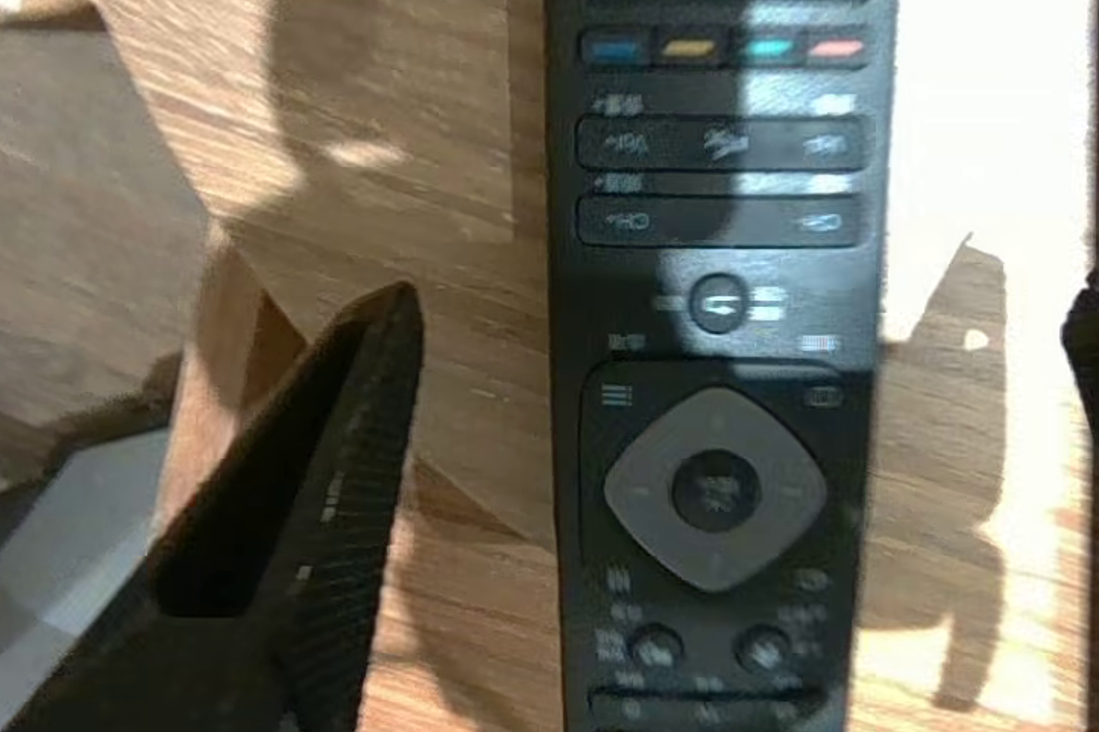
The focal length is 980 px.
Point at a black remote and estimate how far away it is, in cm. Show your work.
Pixel: (717, 384)
Edge pixels: (550, 324), (881, 324)
Apparent size = 881 - 550 = 331 px
Real size ≈ 4.5 cm
Depth = focal length * real size / apparent size = 980 * 4.5 / 331 = 13.3 cm
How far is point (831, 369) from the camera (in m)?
0.133
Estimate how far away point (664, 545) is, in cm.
13.5
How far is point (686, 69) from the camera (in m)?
0.121
